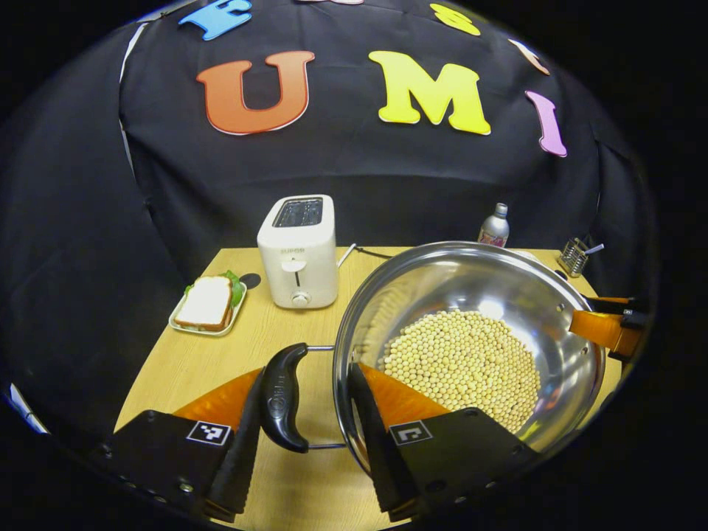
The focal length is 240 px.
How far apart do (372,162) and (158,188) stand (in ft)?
1.963

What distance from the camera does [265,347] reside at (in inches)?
12.90

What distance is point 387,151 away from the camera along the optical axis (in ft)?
1.780

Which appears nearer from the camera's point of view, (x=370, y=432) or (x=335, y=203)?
(x=370, y=432)

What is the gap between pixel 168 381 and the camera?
0.778 feet

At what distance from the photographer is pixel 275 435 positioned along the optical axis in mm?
79

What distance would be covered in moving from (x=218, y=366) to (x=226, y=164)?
529 millimetres

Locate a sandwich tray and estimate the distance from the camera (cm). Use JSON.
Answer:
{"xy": [209, 304], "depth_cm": 34.5}

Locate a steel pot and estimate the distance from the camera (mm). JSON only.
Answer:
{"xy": [495, 287], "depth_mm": 226}

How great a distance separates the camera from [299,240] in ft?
1.055

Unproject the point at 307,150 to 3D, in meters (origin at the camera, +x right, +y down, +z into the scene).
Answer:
(-0.106, -0.326, 0.516)

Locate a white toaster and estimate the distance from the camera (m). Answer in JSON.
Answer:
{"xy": [298, 254], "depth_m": 0.327}

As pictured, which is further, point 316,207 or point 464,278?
point 316,207

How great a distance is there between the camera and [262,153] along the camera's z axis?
1.623 ft

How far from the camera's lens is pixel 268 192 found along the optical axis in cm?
55.6

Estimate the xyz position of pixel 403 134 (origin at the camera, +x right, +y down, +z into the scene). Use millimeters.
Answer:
(144, -383, 518)

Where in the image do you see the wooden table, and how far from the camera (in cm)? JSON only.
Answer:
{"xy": [200, 361], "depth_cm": 28.4}

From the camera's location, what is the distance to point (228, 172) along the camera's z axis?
501mm

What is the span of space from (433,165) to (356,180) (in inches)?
8.69

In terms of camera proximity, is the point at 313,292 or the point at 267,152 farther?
the point at 267,152

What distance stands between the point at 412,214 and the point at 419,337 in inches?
20.27
